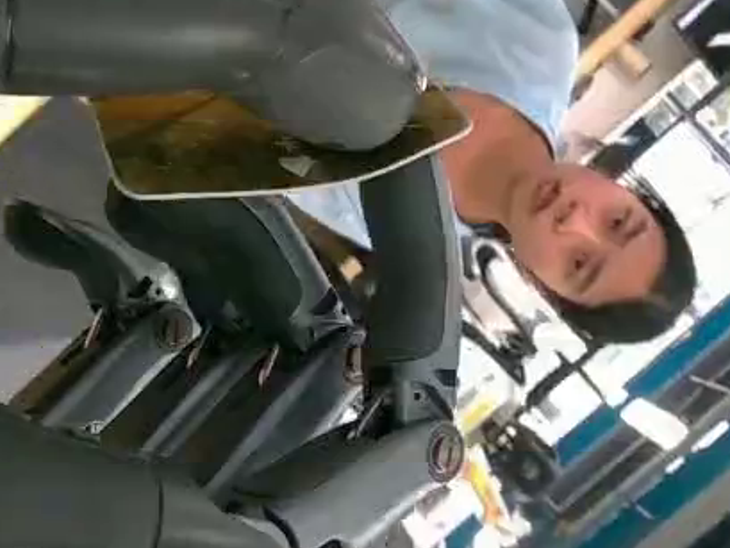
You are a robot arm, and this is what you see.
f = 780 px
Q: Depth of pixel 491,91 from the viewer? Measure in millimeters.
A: 877 mm
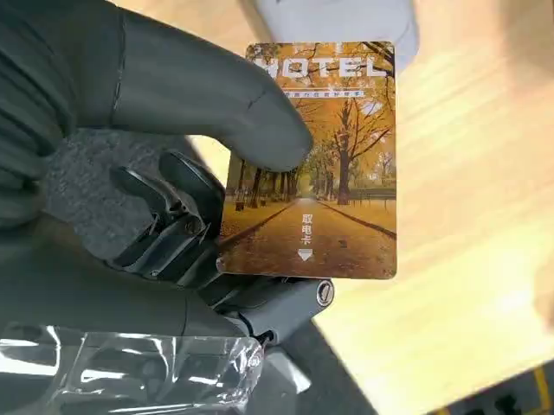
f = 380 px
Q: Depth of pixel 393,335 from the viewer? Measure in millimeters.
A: 427 mm
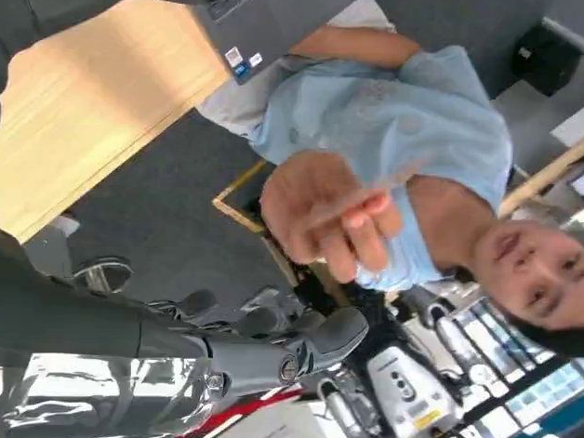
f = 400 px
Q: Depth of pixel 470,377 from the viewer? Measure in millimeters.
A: 1807 mm
